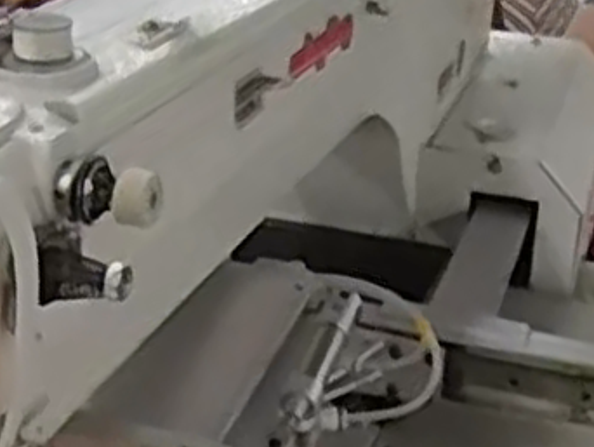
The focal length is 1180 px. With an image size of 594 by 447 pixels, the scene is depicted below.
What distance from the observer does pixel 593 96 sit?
109.2 cm

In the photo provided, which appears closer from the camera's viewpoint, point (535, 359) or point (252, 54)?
point (252, 54)

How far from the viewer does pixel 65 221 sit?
40.0cm

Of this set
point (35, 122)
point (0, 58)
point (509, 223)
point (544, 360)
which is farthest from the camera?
point (509, 223)

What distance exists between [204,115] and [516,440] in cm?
28.0

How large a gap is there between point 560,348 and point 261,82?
0.246 meters

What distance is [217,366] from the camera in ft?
1.970

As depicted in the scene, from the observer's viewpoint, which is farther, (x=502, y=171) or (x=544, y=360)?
(x=502, y=171)

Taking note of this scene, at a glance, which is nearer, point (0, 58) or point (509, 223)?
point (0, 58)

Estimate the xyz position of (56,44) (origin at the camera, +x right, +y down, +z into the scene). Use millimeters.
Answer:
(-93, -69, 453)

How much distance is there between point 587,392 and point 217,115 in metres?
0.281

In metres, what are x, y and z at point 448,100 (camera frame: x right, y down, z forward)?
(0.120, -0.097, 0.932)

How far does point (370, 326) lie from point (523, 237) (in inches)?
8.96

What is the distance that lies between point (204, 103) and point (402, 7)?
0.964 ft

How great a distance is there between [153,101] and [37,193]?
3.70 inches

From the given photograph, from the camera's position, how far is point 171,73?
499 millimetres

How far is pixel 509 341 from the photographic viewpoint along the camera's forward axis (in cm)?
67.8

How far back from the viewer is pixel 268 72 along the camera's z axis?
22.41 inches

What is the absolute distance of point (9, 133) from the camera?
398 millimetres

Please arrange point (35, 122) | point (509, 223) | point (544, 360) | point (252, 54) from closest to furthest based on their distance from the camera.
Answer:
point (35, 122) < point (252, 54) < point (544, 360) < point (509, 223)

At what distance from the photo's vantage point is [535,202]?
873 millimetres

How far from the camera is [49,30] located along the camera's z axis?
45.1 cm

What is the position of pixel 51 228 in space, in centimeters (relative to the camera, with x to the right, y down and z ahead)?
(-8.2, 0.2, 39.6)
